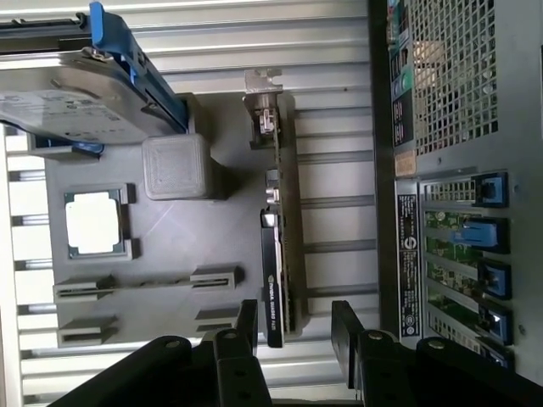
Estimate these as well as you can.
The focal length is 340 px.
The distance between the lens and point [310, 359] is 12 inches.
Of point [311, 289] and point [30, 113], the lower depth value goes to point [30, 113].
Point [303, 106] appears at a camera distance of 12 inches.
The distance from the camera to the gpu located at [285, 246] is 9 inches.
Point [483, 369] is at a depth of 4 inches.
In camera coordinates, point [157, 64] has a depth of 11 inches.
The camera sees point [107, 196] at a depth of 11 inches.
